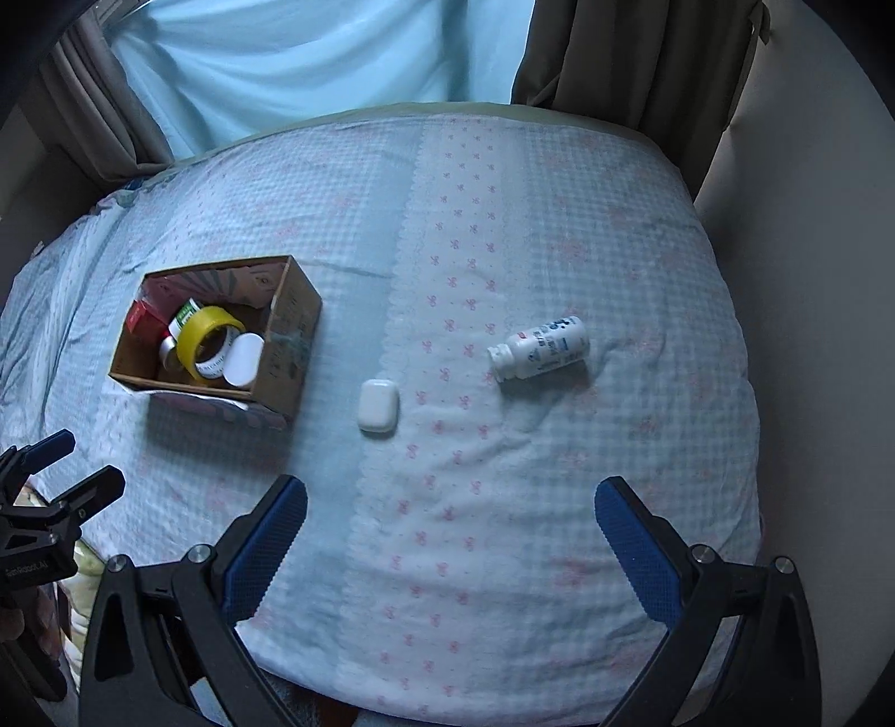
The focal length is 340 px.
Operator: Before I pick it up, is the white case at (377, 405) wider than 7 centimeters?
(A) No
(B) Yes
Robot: (A)
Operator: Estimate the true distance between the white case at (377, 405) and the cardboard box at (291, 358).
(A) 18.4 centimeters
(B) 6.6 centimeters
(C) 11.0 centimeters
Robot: (C)
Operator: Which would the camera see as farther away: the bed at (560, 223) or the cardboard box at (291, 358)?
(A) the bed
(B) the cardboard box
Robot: (A)
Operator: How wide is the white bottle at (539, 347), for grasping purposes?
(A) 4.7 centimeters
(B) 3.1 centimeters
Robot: (A)
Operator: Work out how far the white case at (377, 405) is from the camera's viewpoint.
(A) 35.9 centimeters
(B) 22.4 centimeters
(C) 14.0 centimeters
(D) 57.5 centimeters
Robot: (A)
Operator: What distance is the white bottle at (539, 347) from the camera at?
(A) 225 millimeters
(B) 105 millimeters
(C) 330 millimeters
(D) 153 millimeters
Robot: (C)
